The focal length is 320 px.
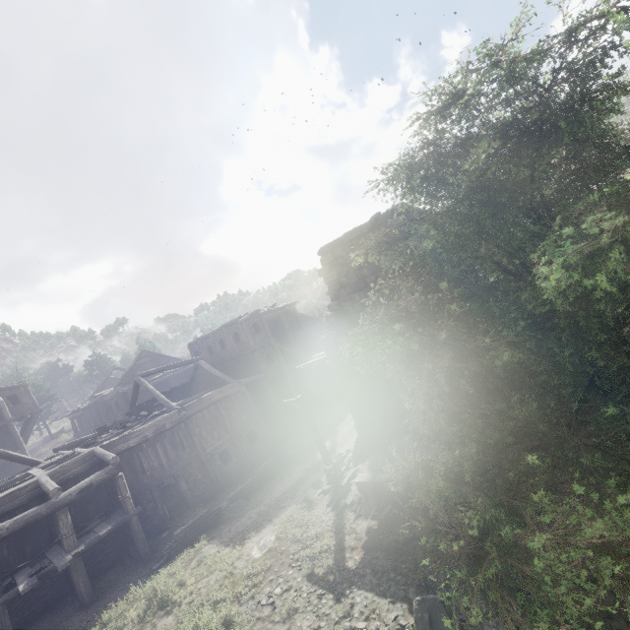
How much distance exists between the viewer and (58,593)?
45.5 feet

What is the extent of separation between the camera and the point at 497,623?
23.1 ft

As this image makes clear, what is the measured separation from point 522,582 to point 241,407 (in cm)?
2159

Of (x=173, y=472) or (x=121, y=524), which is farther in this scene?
(x=173, y=472)

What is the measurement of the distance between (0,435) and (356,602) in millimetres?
33280

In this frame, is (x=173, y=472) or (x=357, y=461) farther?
(x=173, y=472)

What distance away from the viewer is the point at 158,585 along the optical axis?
11695mm

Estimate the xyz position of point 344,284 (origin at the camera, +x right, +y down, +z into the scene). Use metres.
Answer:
(1.29, -1.33, 13.98)

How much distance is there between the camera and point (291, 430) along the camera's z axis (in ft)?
83.4

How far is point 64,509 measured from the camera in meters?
13.3

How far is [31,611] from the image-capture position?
13.1m

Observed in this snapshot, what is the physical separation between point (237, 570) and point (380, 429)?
787cm

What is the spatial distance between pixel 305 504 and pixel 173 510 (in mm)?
10278

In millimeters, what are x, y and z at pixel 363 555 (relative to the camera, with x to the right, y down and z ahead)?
(1595, 7879, 10312)

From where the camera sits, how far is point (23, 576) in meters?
12.3

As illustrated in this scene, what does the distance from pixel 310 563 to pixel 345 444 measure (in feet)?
29.7

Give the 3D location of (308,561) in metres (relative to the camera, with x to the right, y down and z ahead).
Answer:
(-0.22, 8.55, 10.92)

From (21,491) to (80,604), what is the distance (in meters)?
5.46

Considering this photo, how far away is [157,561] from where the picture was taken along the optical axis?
46.9 feet

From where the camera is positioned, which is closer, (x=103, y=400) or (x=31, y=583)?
(x=31, y=583)

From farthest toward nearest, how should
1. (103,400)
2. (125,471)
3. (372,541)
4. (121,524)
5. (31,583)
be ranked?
1. (103,400)
2. (125,471)
3. (121,524)
4. (31,583)
5. (372,541)

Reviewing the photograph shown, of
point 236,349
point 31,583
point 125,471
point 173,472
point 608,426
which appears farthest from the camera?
point 236,349

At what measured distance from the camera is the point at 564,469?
3.72 m
